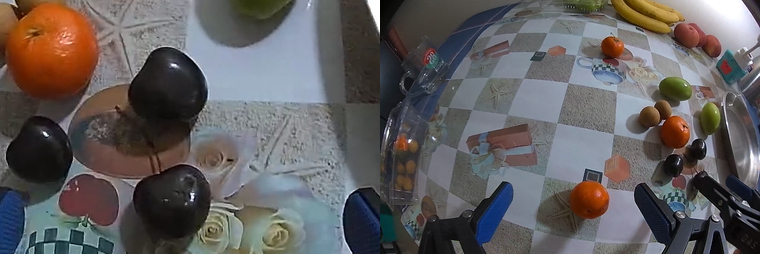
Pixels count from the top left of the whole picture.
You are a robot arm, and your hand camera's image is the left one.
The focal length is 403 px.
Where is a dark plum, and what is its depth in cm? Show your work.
Position in the image: (171, 202)
Edges: (141, 217), (210, 190)
Apparent size = √((210 − 141)² + (217 − 190)²) = 74 px
Real size ≈ 2.6 cm
Distance = focal length × real size / apparent size = 403 × 2.6 / 74 = 14.2 cm
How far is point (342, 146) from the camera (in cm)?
14.5
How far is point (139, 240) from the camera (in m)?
0.149
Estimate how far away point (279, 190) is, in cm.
14.5
